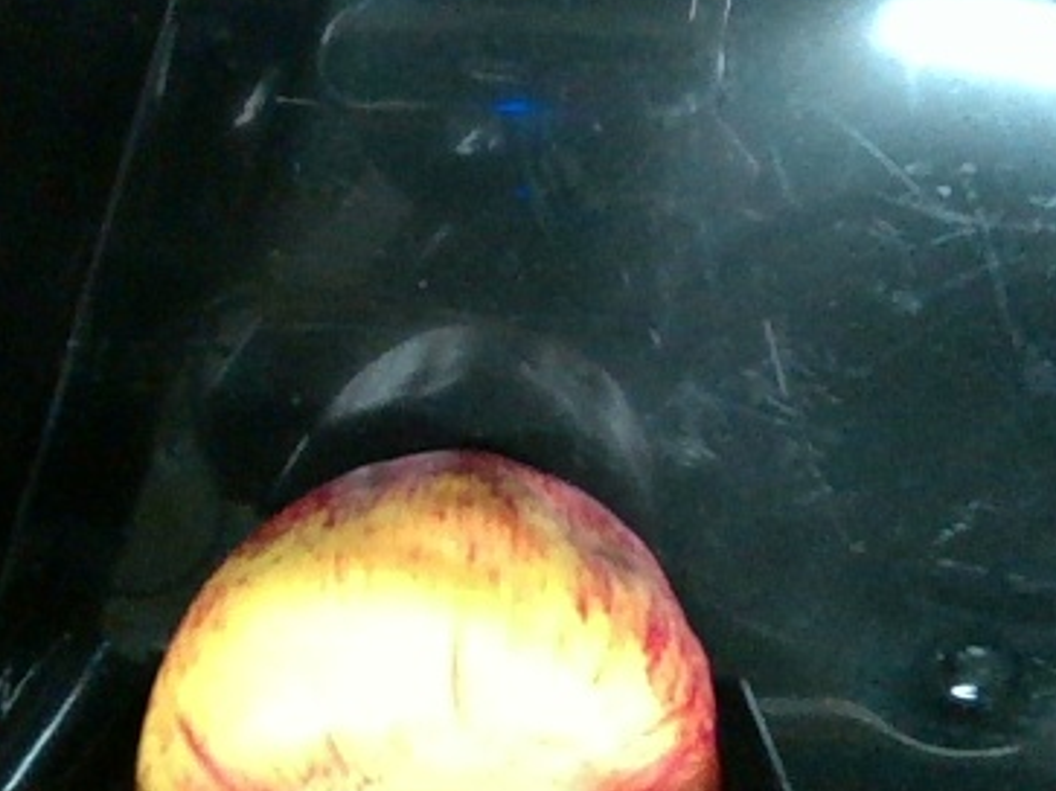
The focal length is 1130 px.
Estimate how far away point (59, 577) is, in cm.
17.9
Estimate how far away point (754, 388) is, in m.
0.167
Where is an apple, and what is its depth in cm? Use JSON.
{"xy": [432, 769], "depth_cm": 11.3}
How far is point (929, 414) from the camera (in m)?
0.167
